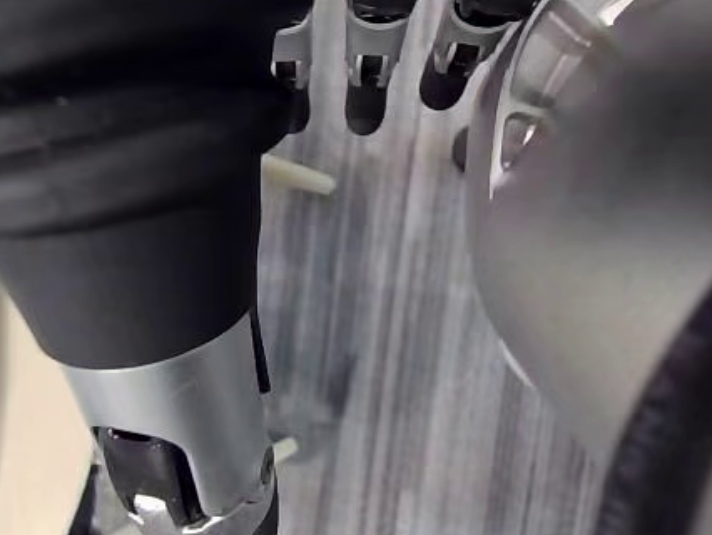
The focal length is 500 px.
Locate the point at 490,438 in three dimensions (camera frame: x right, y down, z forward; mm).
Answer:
(141, 181, 574)

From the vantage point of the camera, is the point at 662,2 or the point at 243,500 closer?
the point at 243,500

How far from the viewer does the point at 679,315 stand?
0.09 meters

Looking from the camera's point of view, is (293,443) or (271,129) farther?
(293,443)

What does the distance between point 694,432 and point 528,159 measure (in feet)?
0.21

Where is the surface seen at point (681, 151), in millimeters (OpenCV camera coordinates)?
(53, -19, 91)

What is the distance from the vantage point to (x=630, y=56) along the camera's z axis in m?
0.10

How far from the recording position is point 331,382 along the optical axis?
0.62 meters

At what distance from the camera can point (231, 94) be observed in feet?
0.17

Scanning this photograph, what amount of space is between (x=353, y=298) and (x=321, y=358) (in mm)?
86

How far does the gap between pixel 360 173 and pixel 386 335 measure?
0.633 feet

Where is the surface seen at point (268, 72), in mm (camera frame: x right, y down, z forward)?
(-10, -23, 59)

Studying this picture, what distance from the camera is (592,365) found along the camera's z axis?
0.345 ft

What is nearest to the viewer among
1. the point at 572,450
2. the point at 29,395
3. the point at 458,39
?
the point at 458,39

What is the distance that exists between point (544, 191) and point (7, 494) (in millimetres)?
285

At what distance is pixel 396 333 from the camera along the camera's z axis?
1.966 ft

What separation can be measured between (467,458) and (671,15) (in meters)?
0.55

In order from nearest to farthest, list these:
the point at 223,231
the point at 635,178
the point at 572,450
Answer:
the point at 223,231 → the point at 635,178 → the point at 572,450

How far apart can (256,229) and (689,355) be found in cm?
7.2

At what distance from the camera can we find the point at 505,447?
0.57 metres

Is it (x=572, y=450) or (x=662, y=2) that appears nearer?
(x=662, y=2)

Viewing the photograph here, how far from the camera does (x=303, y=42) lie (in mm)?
133

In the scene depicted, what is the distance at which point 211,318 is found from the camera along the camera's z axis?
62 mm
